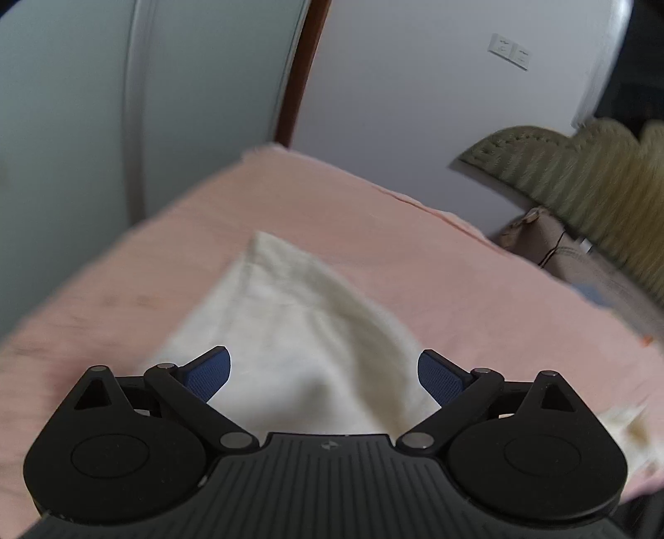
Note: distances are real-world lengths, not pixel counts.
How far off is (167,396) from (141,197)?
0.829m

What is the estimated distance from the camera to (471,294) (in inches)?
14.92

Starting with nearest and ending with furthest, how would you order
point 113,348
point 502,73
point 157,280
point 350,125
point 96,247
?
point 113,348
point 157,280
point 96,247
point 502,73
point 350,125

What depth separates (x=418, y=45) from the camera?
930mm

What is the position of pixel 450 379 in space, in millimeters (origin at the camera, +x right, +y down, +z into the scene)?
(48, 38, 107)

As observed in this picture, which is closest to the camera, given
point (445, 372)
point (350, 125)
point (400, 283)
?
point (445, 372)

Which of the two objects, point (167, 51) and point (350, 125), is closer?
point (167, 51)

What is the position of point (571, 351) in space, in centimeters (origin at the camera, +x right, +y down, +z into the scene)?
(38.3, 11.2, 36.0)

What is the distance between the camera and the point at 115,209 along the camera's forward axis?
24.95 inches

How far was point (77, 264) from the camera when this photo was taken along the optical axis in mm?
568

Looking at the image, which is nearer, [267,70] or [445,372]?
[445,372]

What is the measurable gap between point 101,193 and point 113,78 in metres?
0.272

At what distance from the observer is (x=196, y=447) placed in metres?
0.055

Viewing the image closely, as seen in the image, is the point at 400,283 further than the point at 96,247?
No

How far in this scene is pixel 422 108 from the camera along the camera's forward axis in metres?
1.075

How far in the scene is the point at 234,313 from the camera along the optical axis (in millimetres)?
255

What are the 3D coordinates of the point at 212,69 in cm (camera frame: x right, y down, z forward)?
(-33.6, -62.1, 71.3)

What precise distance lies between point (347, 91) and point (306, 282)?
1.185m

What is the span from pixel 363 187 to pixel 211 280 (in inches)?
12.21

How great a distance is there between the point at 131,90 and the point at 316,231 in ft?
1.895

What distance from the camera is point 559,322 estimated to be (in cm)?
40.3

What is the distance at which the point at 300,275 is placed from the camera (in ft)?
0.972

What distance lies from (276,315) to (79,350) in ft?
0.570
